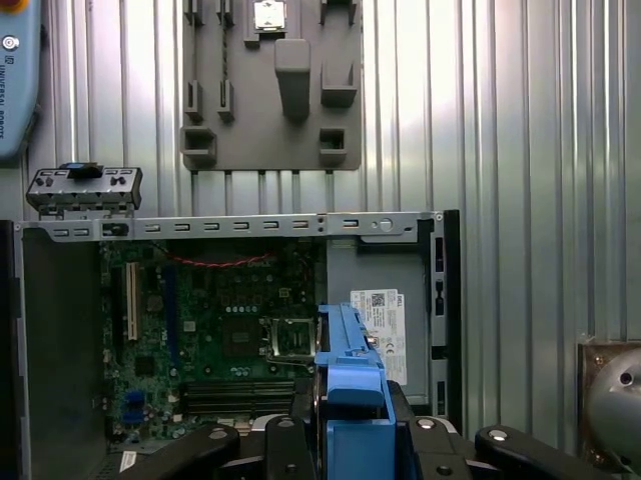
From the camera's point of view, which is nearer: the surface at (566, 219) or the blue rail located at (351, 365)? That's the blue rail located at (351, 365).
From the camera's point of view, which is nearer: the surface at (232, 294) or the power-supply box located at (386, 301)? That's the power-supply box located at (386, 301).
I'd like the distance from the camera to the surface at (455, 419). Maybe 30.4 centimetres.
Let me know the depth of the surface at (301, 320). The surface at (301, 320) sits about 44.6 centimetres away.
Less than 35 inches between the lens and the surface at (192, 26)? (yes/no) Yes
